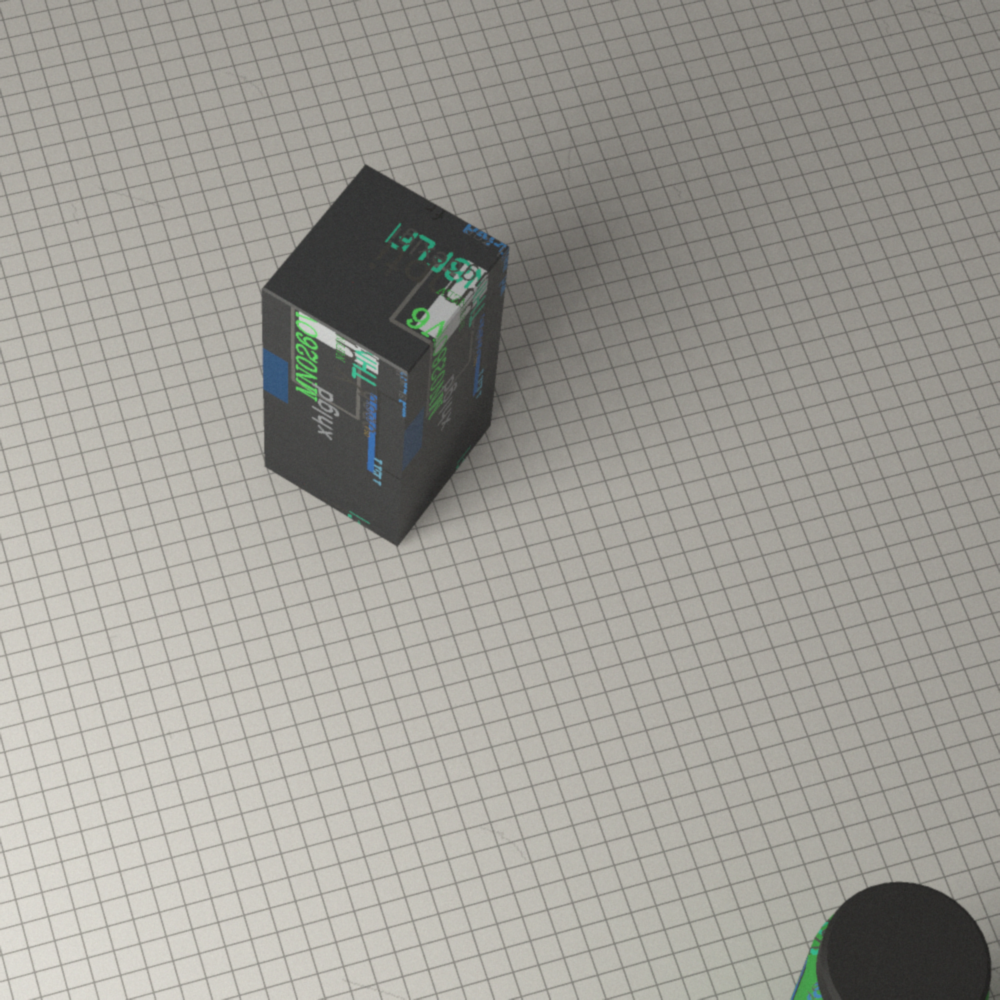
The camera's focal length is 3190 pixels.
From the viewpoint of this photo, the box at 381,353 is 117.2 cm away.
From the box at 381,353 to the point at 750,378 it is 22.0 cm.
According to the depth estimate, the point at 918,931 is 111.1 cm from the camera.
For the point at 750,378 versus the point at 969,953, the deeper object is the point at 750,378.
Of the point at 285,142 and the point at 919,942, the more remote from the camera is the point at 285,142.
